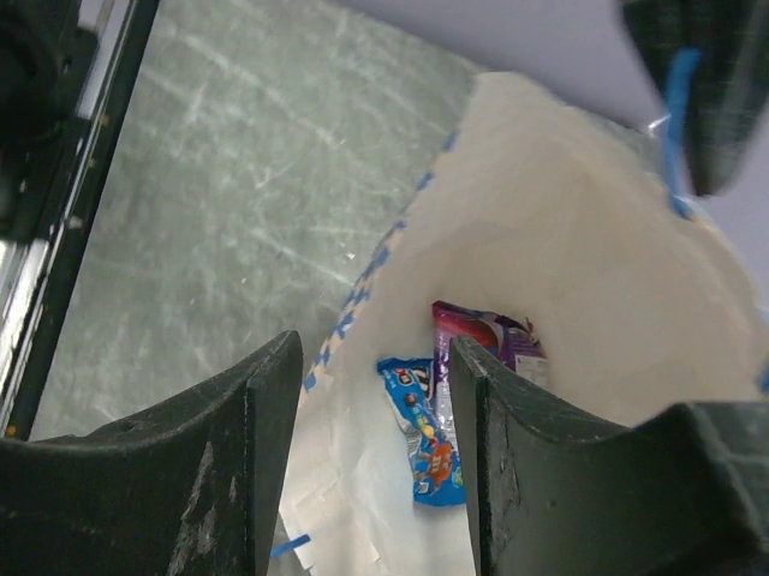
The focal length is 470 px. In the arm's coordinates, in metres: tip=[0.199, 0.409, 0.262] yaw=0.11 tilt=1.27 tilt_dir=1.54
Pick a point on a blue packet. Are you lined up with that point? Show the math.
Blue packet: at (430, 439)
Where the gripper would land if lowered vertically: (252, 408)
Gap right in the picture ≈ 0.130 m
Gap up in the picture ≈ -0.022 m
Picture right, in the arm's axes = (cos(yaw), sin(yaw)) = (cos(0.11), sin(0.11)) = (0.994, 0.110)
Picture up, in the arm's axes = (-sin(yaw), cos(yaw)) = (-0.110, 0.994)
Move = gap right × picture right + gap up × picture up = 0.130 × (0.994, 0.110) + (-0.022) × (-0.110, 0.994) = (0.132, -0.008) m
Target = tip + move = (0.199, 0.409) + (0.132, -0.008) = (0.331, 0.401) m
Distance to move = √(0.132² + (-0.008)²) = 0.132 m
Lined up (within 0.02 m)? 0.132 ≥ 0.02, so no
